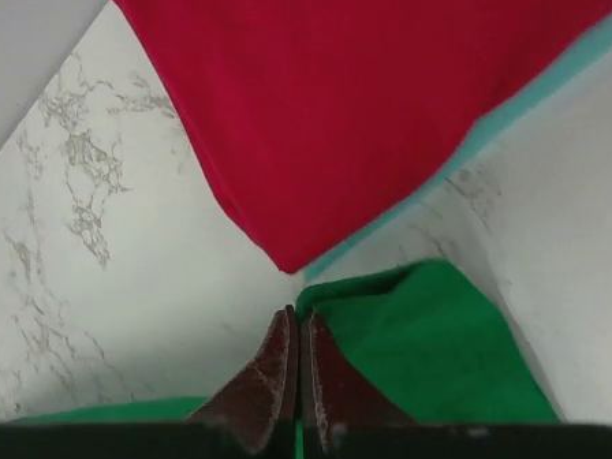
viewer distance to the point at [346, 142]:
20 centimeters
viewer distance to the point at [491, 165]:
20 centimeters
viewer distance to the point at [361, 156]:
20 centimeters
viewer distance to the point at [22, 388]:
39 centimeters
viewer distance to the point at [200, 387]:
29 centimeters
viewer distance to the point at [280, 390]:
9 centimeters
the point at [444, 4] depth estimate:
18 centimeters
